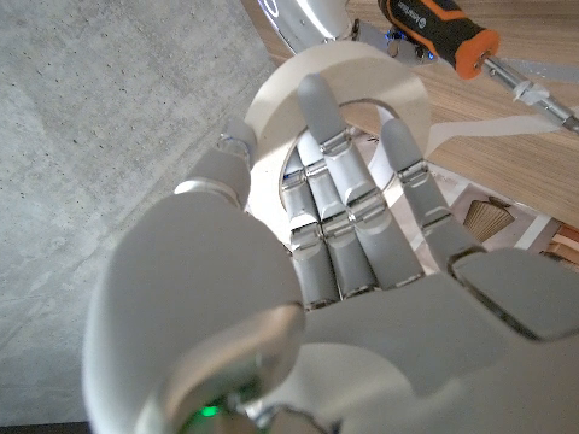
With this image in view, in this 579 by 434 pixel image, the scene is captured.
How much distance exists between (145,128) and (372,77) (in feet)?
2.81

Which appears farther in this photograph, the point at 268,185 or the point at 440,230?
the point at 268,185

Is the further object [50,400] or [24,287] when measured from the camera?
[50,400]

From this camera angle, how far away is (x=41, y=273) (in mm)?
853

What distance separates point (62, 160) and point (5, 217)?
19.5 cm

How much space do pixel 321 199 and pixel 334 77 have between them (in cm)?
5.3

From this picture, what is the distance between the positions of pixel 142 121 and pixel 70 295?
1.954ft

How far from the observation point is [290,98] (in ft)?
0.40

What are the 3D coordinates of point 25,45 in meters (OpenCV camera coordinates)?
(-0.573, -0.345, 0.630)

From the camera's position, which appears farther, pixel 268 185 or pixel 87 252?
pixel 87 252

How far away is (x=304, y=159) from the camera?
0.14 m

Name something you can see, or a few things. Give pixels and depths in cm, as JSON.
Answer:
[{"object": "screwdriver", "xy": [454, 44], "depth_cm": 21.3}, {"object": "masking tape", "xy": [339, 89], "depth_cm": 13.0}]

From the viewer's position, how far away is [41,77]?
0.67 metres

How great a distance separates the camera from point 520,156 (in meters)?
0.42

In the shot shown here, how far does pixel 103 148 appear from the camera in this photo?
79.3cm

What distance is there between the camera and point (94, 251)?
90.9 cm

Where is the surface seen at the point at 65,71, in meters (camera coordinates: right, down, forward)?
(-0.533, -0.319, 0.683)

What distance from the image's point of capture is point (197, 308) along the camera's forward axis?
4.6cm
